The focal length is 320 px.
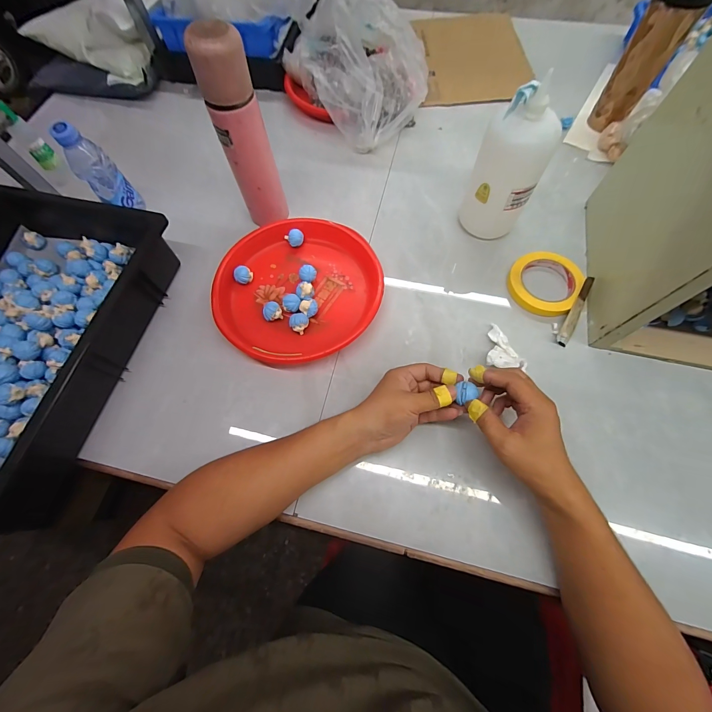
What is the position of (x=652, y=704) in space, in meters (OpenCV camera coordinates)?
(0.256, 0.301, 0.279)

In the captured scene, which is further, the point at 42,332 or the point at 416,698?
the point at 42,332

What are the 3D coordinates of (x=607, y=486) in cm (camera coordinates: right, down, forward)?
(31.4, 16.3, 40.2)

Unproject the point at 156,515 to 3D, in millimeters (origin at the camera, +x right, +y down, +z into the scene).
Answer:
(-209, 167, 338)

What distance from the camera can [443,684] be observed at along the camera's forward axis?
14.37 inches

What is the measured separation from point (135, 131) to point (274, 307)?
0.626 meters

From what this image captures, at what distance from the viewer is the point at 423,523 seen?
0.394 meters

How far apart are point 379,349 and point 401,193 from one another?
0.316 metres

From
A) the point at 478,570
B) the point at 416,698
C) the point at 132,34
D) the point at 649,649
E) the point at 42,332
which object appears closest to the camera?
the point at 649,649

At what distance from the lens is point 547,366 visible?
18.09 inches

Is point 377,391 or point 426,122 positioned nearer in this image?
point 377,391

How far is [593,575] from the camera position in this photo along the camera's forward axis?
314mm

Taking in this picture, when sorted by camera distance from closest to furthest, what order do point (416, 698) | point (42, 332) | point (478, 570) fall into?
point (416, 698) < point (478, 570) < point (42, 332)

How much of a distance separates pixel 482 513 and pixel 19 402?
0.613m

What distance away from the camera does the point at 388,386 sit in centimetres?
39.0

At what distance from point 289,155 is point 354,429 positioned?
57.7 cm

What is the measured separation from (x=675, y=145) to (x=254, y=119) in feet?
1.689

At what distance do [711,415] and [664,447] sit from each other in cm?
8.0

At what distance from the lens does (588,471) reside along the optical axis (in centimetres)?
41.5

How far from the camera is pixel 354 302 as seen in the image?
510 millimetres

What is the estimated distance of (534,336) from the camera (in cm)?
47.7

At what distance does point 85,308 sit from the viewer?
1.530 feet

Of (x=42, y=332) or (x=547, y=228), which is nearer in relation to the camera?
(x=42, y=332)
